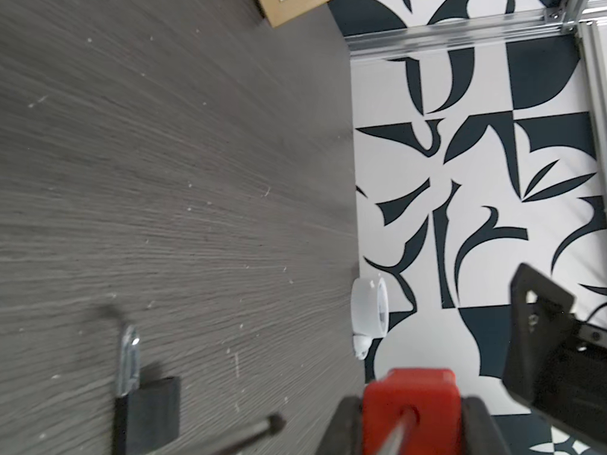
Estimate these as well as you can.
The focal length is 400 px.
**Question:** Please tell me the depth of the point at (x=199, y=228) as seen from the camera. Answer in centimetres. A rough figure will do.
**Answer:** roughly 29cm

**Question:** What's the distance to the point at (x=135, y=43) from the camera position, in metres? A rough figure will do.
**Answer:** roughly 0.24m

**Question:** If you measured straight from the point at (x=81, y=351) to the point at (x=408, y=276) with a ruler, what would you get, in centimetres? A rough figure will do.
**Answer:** roughly 58cm

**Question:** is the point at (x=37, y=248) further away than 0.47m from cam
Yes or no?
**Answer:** no

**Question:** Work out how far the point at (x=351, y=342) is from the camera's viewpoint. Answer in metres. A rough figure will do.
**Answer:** roughly 0.60m

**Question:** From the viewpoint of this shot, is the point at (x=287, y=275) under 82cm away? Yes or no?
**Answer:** yes

